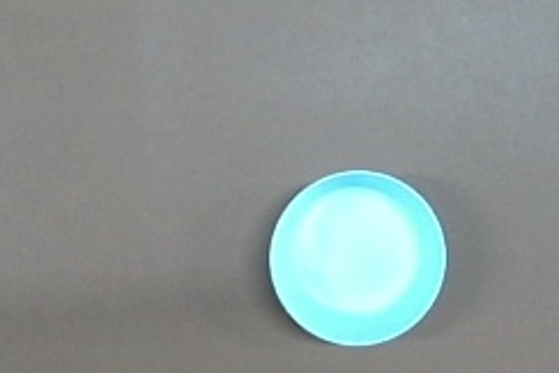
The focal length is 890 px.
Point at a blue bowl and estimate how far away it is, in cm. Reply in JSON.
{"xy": [360, 259], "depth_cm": 63.3}
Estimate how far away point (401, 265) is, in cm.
63.0
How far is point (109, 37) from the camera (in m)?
0.618
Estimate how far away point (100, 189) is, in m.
0.638
